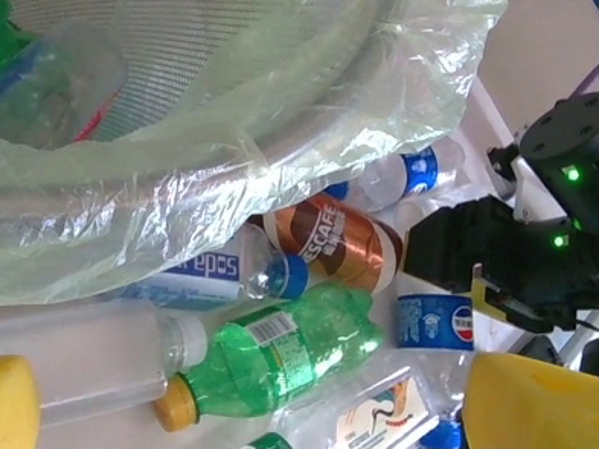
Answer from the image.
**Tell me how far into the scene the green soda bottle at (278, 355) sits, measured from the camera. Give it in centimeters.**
Roughly 36 cm.

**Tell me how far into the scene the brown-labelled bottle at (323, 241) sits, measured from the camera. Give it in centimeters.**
Roughly 43 cm.

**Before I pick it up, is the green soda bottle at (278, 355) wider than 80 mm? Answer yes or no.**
No.

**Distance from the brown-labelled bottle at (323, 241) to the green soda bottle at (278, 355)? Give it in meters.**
Roughly 0.10 m.

